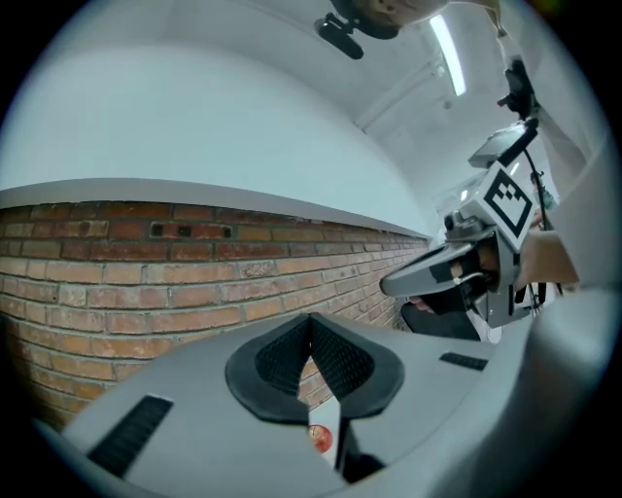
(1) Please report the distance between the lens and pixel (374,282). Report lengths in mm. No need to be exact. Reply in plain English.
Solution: Approximately 757 mm.
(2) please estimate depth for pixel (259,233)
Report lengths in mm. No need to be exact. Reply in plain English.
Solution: 454 mm.
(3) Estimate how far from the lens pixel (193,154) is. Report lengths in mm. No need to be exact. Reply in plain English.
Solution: About 248 mm.
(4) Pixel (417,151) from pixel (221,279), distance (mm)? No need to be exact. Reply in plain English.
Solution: Roughly 3624 mm.
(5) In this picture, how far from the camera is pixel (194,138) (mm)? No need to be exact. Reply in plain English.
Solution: Roughly 254 mm from the viewpoint.
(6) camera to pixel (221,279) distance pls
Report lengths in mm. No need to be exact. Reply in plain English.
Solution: Looks like 345 mm.
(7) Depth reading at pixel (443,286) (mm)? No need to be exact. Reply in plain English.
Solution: Roughly 111 mm.
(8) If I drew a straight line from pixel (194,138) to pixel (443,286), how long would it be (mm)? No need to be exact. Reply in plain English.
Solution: Estimated: 532 mm.
